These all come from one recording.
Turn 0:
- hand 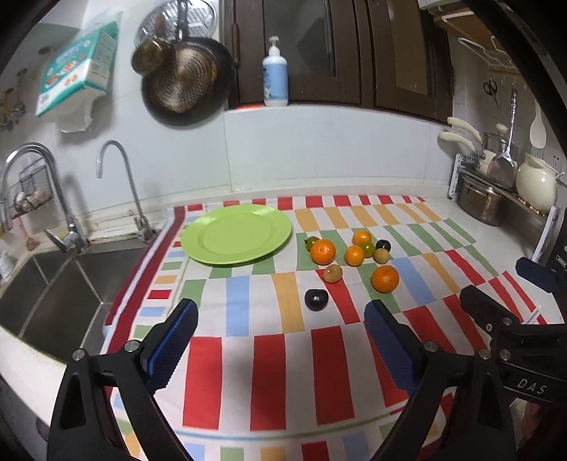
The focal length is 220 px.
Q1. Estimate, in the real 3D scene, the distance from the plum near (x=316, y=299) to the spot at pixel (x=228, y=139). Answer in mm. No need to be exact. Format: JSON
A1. {"value_mm": 410}

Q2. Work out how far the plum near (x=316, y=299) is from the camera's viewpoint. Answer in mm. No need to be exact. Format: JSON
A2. {"value_mm": 263}

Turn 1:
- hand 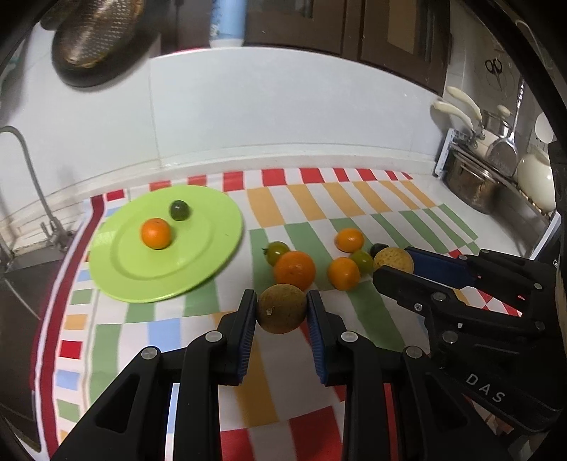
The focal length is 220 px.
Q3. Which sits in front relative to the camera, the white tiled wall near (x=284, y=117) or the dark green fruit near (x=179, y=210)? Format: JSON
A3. {"value": "dark green fruit"}

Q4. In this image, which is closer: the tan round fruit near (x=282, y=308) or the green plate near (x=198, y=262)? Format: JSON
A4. {"value": "tan round fruit"}

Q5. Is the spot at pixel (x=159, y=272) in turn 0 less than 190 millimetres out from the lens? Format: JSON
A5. {"value": false}

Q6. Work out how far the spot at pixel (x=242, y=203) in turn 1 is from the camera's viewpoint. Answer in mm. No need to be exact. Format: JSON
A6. {"value_mm": 331}

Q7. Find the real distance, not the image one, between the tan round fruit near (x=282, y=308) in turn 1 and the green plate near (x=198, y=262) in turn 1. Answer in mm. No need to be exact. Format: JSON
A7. {"value_mm": 145}

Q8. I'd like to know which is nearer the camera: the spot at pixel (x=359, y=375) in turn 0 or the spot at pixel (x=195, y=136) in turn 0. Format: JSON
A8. {"value": "spot at pixel (x=359, y=375) in turn 0"}

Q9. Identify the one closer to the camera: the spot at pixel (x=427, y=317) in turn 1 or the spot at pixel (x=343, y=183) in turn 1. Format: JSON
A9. {"value": "spot at pixel (x=427, y=317) in turn 1"}

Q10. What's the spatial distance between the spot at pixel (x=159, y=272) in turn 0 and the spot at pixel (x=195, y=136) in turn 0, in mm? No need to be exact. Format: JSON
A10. {"value_mm": 322}

